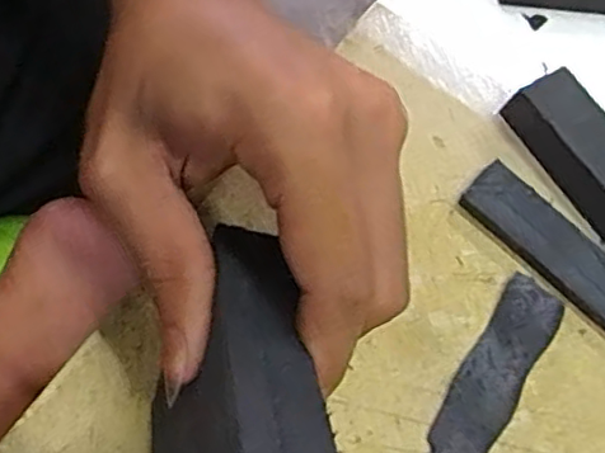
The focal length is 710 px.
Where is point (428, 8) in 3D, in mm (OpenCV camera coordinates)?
(58, -102, 337)

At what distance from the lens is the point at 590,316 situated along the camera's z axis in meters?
0.29

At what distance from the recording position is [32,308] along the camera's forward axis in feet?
1.25

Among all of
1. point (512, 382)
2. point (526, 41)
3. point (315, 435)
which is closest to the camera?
point (315, 435)

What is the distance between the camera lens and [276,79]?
168 mm

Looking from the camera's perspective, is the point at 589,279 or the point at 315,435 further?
the point at 589,279

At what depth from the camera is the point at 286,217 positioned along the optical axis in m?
0.17

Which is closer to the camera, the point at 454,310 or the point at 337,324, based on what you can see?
the point at 337,324

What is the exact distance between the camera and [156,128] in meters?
0.18

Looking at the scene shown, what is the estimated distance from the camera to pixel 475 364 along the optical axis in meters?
0.27

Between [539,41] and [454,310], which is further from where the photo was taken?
[539,41]

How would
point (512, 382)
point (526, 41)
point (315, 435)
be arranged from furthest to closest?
1. point (526, 41)
2. point (512, 382)
3. point (315, 435)

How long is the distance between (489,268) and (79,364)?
0.16m

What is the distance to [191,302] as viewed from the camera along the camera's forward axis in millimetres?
189

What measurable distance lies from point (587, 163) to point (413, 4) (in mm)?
106

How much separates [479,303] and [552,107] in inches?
3.24

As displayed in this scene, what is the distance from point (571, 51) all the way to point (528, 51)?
0.02 m

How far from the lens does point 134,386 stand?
24.8cm

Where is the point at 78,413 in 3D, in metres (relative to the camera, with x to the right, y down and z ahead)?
(-0.077, 0.064, 0.240)

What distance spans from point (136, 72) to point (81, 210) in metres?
0.23

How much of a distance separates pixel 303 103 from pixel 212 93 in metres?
0.02

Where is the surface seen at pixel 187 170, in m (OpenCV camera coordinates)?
(-0.031, -0.015, 0.190)

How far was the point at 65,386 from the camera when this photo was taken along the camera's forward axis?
0.24 metres
